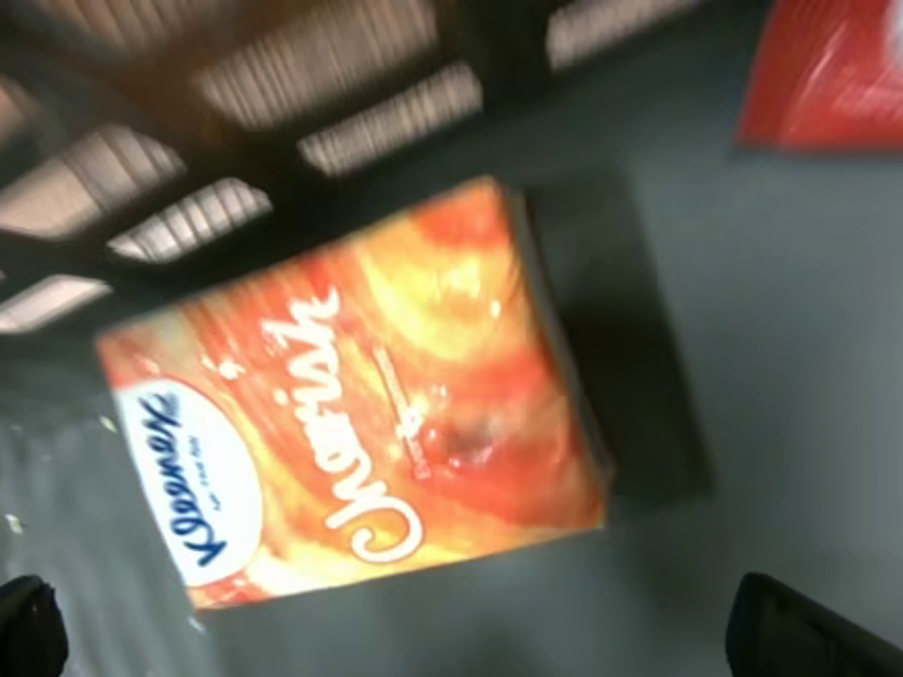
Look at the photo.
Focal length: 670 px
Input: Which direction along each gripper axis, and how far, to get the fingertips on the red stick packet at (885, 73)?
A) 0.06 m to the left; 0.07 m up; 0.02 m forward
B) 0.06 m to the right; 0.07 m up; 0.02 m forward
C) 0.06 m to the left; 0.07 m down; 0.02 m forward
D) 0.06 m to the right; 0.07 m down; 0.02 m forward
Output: B) 0.06 m to the right; 0.07 m up; 0.02 m forward
